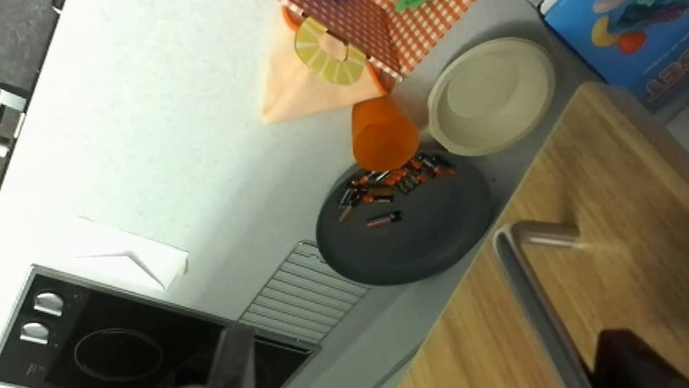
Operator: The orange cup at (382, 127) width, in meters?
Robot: 0.080 meters
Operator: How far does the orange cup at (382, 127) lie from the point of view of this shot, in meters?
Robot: 0.732 meters
